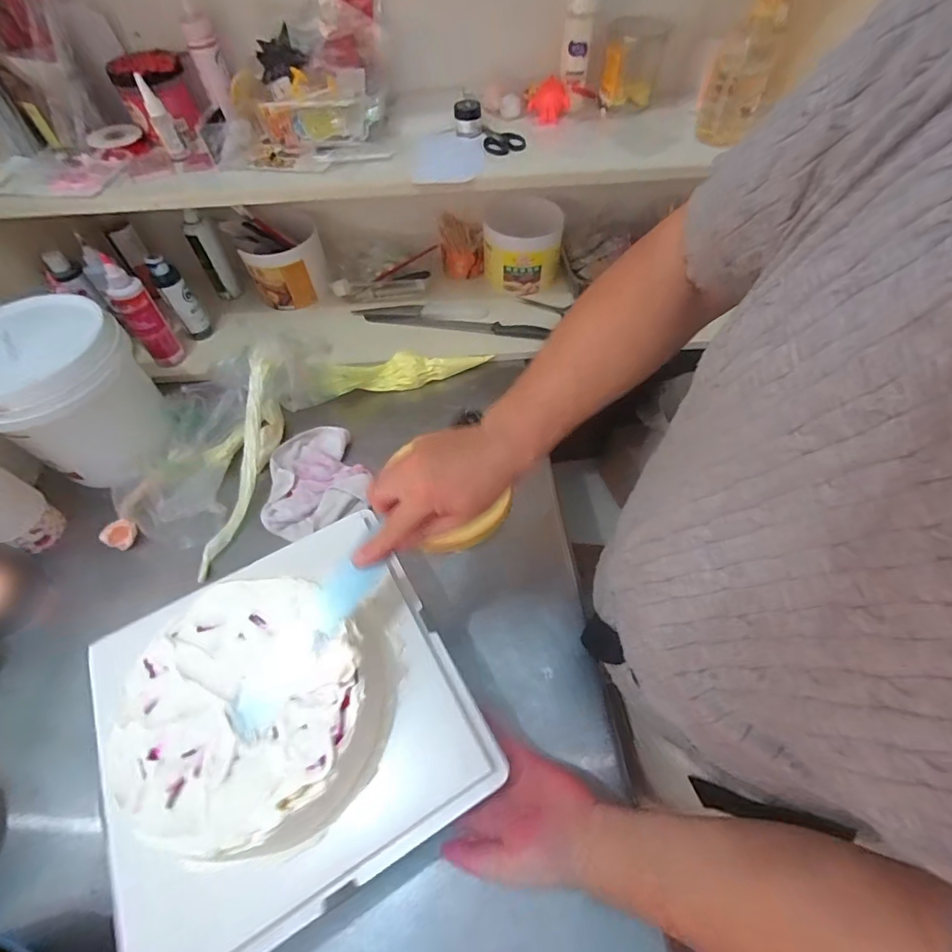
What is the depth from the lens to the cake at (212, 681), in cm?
36.0
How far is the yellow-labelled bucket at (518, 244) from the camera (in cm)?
88.4
